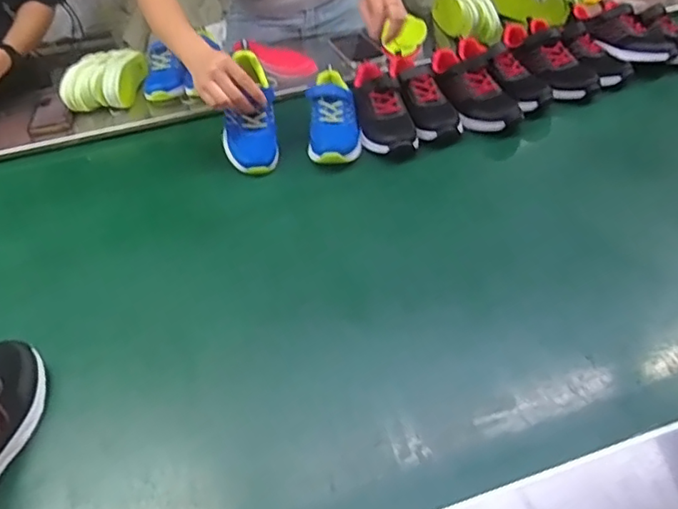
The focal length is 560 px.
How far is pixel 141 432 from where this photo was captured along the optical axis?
573mm

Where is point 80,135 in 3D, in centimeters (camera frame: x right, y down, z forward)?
(-48.3, -22.4, 99.0)

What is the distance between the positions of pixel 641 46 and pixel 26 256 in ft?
3.496

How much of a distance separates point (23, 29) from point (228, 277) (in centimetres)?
77.3

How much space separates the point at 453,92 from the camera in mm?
914

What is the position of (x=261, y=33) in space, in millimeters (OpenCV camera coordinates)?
(-175, -495, 1177)

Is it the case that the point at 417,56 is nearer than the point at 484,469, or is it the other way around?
the point at 484,469

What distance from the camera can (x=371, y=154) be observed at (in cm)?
87.7

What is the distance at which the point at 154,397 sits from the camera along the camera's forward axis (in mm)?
597

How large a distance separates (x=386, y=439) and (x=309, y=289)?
19.6 centimetres

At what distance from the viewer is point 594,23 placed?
996mm

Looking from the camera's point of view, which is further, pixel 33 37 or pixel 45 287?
pixel 33 37

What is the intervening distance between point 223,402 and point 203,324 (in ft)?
0.353

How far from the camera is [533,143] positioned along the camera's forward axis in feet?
2.955

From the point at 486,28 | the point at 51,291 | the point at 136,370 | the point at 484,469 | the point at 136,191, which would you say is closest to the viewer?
the point at 484,469

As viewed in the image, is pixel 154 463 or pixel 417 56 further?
pixel 417 56

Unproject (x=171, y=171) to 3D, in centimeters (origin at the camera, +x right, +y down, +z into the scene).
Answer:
(-27.6, -13.9, 88.9)

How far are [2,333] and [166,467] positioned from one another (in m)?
0.278

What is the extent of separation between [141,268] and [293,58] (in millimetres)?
533

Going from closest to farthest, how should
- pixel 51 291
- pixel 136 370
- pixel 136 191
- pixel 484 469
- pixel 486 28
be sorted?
pixel 484 469, pixel 136 370, pixel 51 291, pixel 136 191, pixel 486 28

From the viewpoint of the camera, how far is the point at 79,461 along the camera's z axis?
0.559m

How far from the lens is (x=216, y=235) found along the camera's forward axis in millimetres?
760

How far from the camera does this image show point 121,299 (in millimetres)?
688
